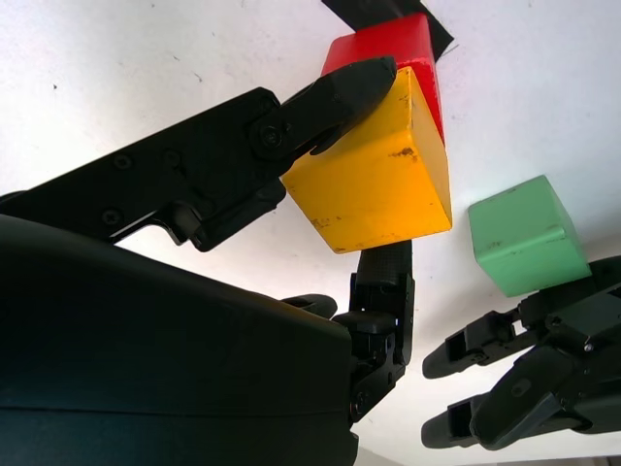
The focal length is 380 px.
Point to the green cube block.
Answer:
(524, 238)

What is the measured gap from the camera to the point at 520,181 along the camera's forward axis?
0.237 metres

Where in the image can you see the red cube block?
[389,49]

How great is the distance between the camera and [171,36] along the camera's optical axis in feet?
0.675

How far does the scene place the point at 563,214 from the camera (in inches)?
8.72

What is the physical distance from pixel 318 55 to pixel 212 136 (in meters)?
0.140

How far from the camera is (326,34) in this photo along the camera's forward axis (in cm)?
19.2

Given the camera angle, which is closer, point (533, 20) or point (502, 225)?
point (533, 20)

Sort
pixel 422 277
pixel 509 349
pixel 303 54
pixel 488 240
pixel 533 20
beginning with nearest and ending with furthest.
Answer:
pixel 533 20 < pixel 303 54 < pixel 488 240 < pixel 509 349 < pixel 422 277

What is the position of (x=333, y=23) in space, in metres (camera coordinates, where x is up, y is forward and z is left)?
(0.104, 0.188, -0.007)

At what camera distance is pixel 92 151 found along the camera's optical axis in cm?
28.0

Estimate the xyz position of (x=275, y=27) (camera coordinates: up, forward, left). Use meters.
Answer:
(0.106, 0.194, 0.022)

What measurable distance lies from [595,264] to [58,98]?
35.1cm

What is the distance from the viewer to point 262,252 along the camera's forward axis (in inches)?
13.38

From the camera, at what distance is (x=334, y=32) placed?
19.1 cm

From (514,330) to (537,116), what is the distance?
156 mm

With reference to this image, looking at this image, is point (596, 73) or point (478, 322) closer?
point (596, 73)

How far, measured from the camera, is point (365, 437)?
28.07 inches

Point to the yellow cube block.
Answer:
(373, 179)

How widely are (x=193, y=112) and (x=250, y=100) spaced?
0.170 metres
